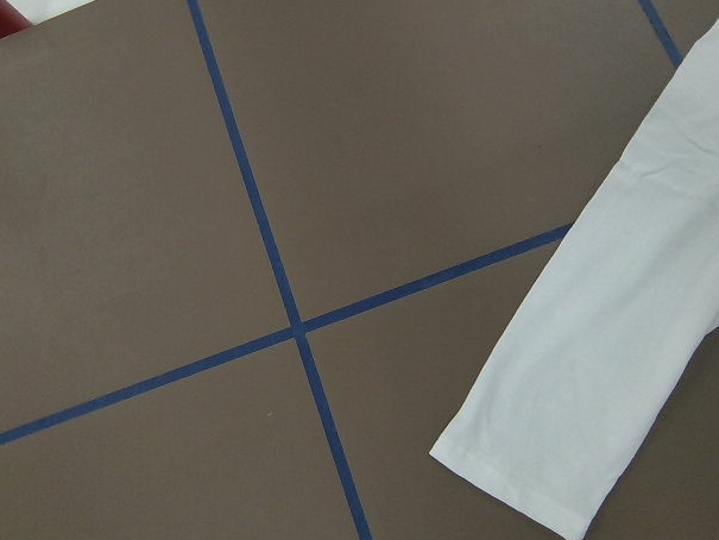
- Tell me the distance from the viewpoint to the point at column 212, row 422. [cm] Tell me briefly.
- 47.9 cm or so.
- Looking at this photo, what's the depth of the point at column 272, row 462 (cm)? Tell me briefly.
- It's about 46.7 cm away.
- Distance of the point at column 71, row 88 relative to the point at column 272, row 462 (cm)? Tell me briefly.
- Roughly 42.0 cm in a straight line.
